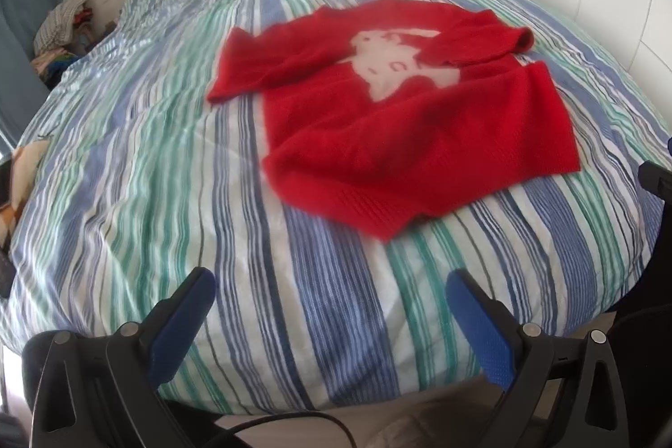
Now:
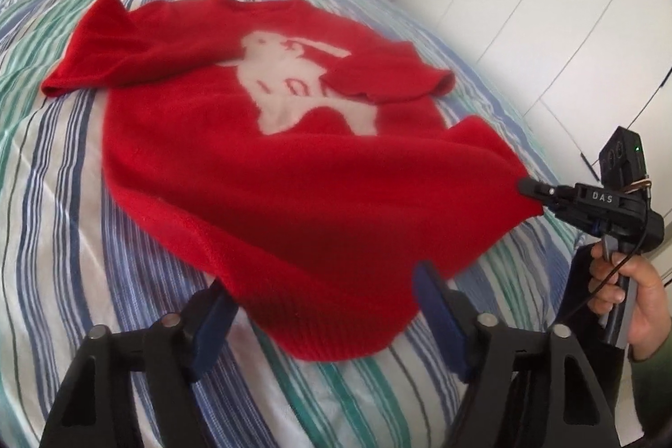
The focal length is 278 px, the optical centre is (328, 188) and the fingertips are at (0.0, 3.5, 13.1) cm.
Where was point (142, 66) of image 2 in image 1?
[282, 73]
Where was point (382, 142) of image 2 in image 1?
[452, 88]
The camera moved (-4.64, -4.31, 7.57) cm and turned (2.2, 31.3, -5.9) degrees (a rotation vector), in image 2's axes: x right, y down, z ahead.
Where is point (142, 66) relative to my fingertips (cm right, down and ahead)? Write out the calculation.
Match in image 1: (282, 73)
Lens distortion: too large to triangulate
Depth by eye ≈ 16.9 cm
Right of the camera ≈ -14.8 cm
Down from the camera ≈ -9.8 cm
Offset = (right, down, depth) - fingertips = (-14.8, -9.8, 16.9) - (0.0, 3.5, 13.1) = (-14.8, -13.3, 3.8) cm
Between the fingers? no
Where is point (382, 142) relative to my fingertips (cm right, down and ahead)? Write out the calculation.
Match in image 1: (452, 88)
Lens distortion: too large to triangulate
Depth by eye ≈ 18.4 cm
Right of the camera = (x - centre x) × depth / focal length = (382 - 328) × 18.4 / 278 = 3.6 cm
Down from the camera = (y - centre y) × depth / focal length = (142 - 188) × 18.4 / 278 = -3.0 cm
Offset = (right, down, depth) - fingertips = (3.6, -3.0, 18.4) - (0.0, 3.5, 13.1) = (3.6, -6.5, 5.3) cm
Between the fingers? no
